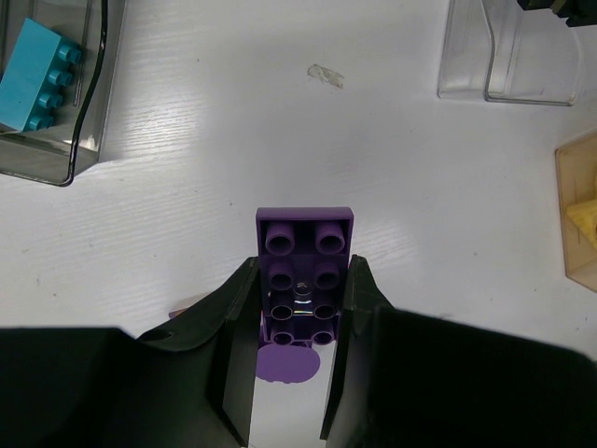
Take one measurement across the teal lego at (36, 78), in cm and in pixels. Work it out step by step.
Physical span ≈ 6.3 cm
Edge pixels: (16, 130), (55, 32)
Apparent span = sqrt((55 - 16)^2 + (130 - 32)^2) = 105 px
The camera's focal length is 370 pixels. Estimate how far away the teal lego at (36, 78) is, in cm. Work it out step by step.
Depth = focal length * physical span / apparent span = 370 * 6.3 / 105 = 22.2 cm
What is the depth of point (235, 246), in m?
0.311
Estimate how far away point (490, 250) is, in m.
0.371
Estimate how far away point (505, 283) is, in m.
0.389
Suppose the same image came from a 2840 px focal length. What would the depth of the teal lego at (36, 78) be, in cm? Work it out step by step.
Depth = focal length * physical span / apparent span = 2840 * 6.3 / 105 = 170.4 cm
